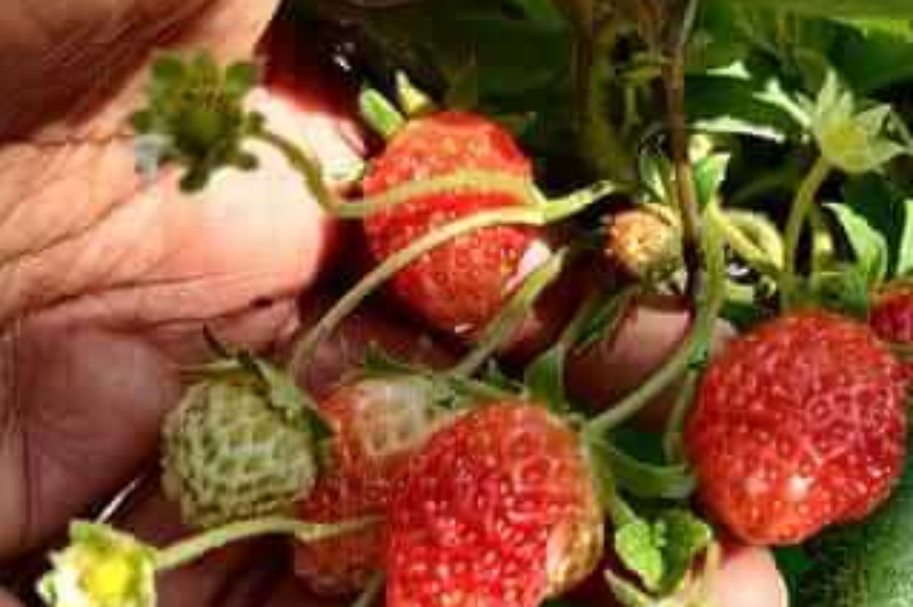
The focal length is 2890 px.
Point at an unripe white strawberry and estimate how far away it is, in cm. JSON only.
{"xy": [241, 445], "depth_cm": 29.5}
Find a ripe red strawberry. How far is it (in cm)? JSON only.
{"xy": [485, 536], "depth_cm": 28.7}
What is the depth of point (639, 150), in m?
0.333
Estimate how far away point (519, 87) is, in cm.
35.3
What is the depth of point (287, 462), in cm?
29.6
